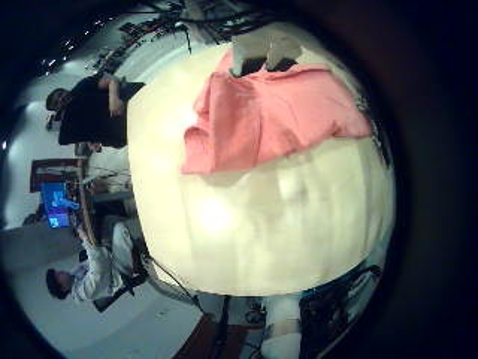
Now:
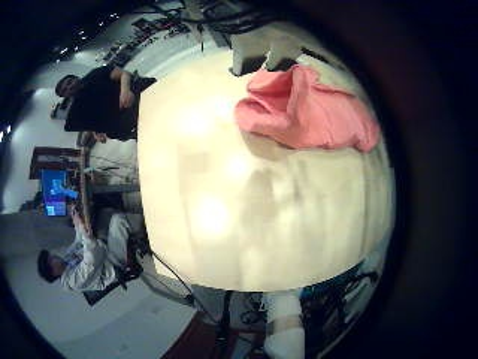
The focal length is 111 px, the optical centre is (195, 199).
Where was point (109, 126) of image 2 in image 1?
[99, 136]
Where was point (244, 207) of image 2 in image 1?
[236, 210]
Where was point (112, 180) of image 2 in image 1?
[112, 188]
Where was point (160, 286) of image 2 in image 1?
[168, 288]
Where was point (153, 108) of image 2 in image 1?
[140, 116]
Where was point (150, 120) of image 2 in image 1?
[138, 128]
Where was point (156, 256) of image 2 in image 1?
[155, 262]
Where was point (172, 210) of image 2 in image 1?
[166, 217]
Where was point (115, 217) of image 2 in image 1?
[118, 225]
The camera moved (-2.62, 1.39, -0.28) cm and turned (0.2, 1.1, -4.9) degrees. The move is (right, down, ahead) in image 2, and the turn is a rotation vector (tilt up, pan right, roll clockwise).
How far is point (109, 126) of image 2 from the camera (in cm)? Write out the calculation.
Same point in image 1: (99, 136)
Lens distortion: too large to triangulate
Estimated depth ≈ 66.7 cm
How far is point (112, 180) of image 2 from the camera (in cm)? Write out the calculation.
Same point in image 1: (112, 188)
Lens distortion: too large to triangulate
Estimated depth ≈ 184.2 cm
